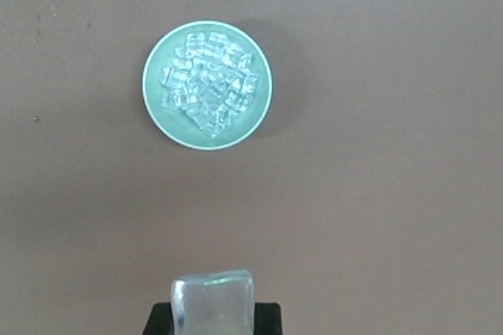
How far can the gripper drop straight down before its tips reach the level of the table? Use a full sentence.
The tool tip's height over the table is 46.0 cm.
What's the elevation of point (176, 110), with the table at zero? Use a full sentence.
Measured up from the table, point (176, 110) is at 3.1 cm.
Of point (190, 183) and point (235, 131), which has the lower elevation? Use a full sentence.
The one that's lower is point (190, 183).
